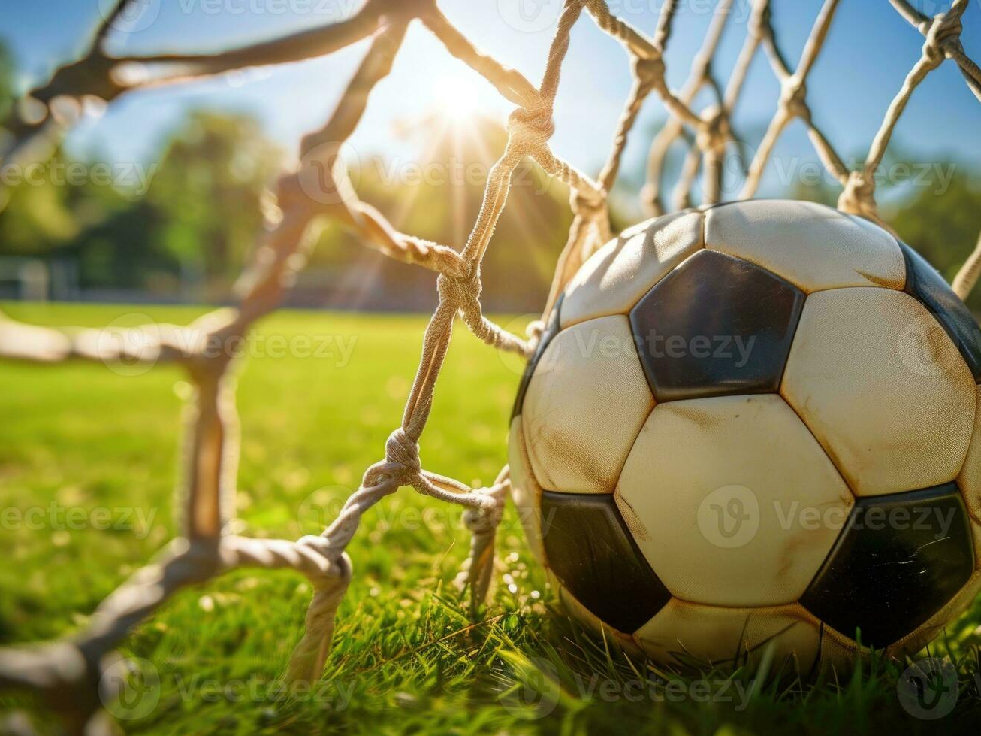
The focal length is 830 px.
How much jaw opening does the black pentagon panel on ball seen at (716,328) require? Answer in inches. Approximately 3.0 in.
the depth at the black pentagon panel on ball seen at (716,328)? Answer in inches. Approximately 14.1 in.
